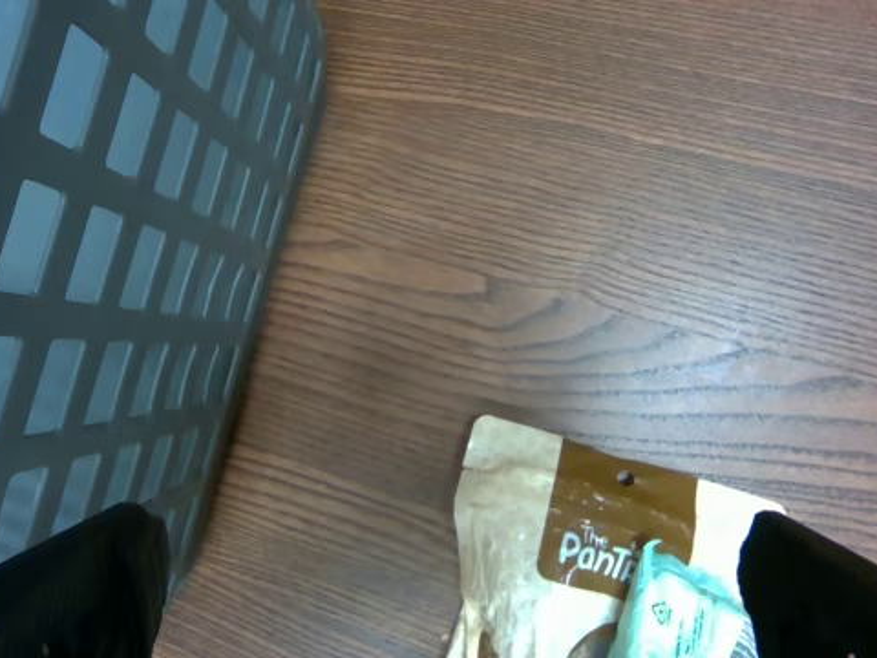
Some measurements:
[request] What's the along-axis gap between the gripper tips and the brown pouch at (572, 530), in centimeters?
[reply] around 13.3 centimeters
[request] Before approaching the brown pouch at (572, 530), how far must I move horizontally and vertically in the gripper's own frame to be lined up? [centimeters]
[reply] right 5.9 centimeters, down 12.9 centimeters
